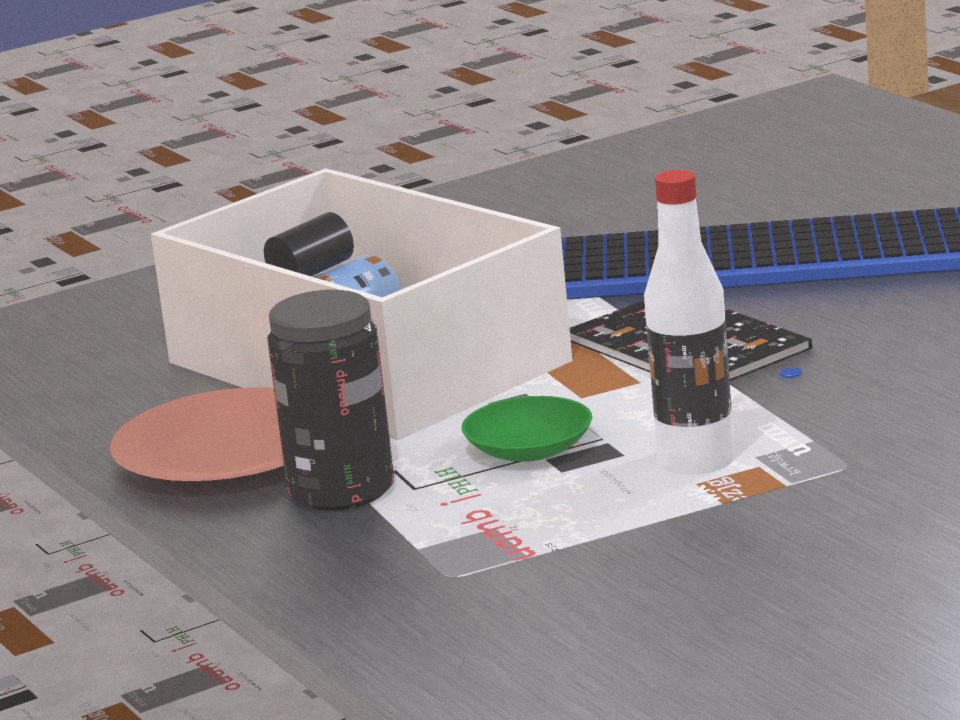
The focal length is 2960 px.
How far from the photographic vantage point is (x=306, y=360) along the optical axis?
87.36 inches

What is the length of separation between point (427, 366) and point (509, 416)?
7.9cm

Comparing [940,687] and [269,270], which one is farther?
[269,270]

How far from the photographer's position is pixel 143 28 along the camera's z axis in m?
7.089

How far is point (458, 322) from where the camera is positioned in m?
2.403

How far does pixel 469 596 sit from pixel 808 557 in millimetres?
244

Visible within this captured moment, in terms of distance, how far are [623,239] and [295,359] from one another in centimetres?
58.4

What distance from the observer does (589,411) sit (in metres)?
2.342

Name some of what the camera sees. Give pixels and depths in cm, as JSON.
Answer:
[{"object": "keyboard", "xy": [775, 251], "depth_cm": 265.9}, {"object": "jar", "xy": [330, 399], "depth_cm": 223.0}]

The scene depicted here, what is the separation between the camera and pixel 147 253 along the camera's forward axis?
5.566 meters

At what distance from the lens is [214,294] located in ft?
8.227

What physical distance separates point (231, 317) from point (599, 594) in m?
0.540

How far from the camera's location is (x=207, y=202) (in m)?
5.814

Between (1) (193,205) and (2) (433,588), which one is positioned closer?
(2) (433,588)

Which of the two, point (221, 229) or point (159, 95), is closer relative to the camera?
point (221, 229)

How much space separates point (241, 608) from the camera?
7.001 ft

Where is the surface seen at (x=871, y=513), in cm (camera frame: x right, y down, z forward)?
(28.8, 11.3, 217.5)

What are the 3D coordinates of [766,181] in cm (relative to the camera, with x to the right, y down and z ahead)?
(28.0, -17.4, 289.2)
